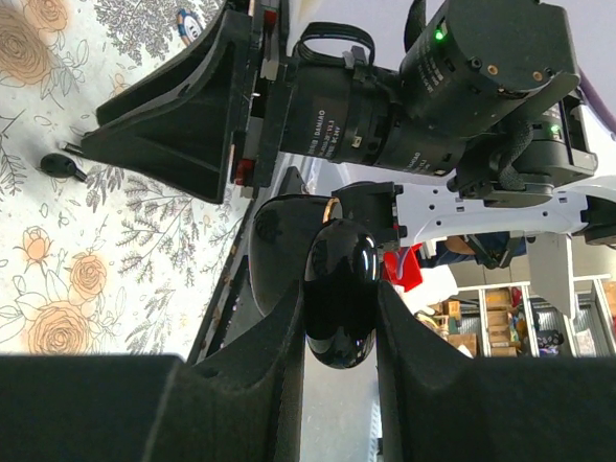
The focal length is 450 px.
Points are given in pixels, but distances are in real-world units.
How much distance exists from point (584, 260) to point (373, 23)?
168.29 inches

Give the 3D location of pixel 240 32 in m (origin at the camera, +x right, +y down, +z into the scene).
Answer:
(-0.028, -0.083, 0.191)

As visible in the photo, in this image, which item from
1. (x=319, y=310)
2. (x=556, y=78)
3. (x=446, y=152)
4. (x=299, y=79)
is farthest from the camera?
(x=446, y=152)

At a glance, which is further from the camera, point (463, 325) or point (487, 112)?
point (463, 325)

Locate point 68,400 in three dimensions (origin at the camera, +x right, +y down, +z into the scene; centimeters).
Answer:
(-1.7, 1.2, 3.4)

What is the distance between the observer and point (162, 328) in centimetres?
35.4

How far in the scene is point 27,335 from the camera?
0.260 meters

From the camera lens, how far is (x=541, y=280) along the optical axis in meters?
1.099

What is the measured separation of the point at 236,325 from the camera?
0.444 meters

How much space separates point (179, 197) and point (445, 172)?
0.756 feet

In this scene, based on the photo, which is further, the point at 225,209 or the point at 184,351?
the point at 225,209

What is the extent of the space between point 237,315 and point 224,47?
30.4 cm

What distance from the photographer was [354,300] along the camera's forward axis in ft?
0.425

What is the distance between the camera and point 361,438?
2.380 feet

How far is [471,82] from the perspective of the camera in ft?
0.590

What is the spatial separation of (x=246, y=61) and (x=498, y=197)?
165mm

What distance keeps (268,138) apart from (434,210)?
0.938 ft

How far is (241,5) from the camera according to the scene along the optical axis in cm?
22.9

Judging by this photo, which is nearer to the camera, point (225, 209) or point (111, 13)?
point (111, 13)

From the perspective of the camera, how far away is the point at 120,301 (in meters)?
0.321

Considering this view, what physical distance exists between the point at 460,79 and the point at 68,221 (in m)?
0.245

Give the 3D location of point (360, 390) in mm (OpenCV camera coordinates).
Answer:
(89, 268, 751)

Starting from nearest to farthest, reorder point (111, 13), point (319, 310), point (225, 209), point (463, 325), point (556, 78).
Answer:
1. point (319, 310)
2. point (556, 78)
3. point (111, 13)
4. point (225, 209)
5. point (463, 325)
